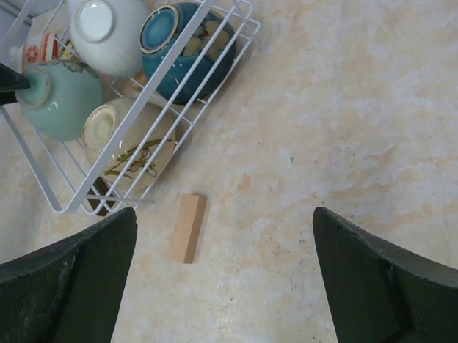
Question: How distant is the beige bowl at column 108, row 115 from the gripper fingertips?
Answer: The beige bowl at column 108, row 115 is located 26.1 centimeters from the end effector's fingertips.

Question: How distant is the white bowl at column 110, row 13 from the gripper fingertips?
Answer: The white bowl at column 110, row 13 is located 35.7 centimeters from the end effector's fingertips.

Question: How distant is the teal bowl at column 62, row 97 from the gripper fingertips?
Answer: The teal bowl at column 62, row 97 is located 35.2 centimeters from the end effector's fingertips.

